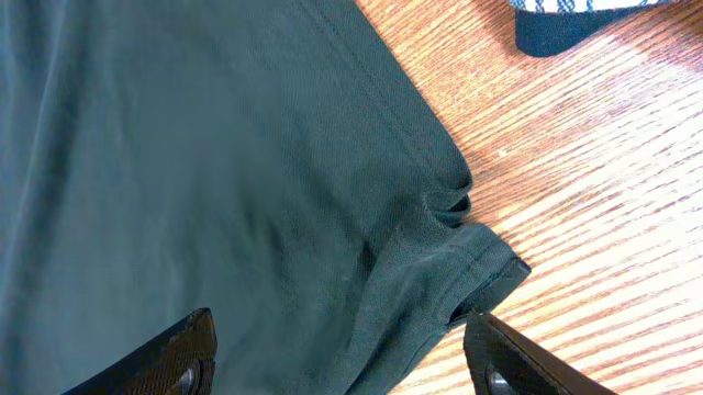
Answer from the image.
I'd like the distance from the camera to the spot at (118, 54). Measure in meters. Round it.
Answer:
~0.20 m
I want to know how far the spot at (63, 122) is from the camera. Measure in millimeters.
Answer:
~221 mm
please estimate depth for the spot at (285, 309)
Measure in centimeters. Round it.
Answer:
~20 cm
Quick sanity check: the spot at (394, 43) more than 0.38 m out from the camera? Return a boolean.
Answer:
false
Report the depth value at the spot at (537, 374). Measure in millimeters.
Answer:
~62 mm
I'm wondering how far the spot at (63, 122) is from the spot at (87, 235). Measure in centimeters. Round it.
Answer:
~7 cm
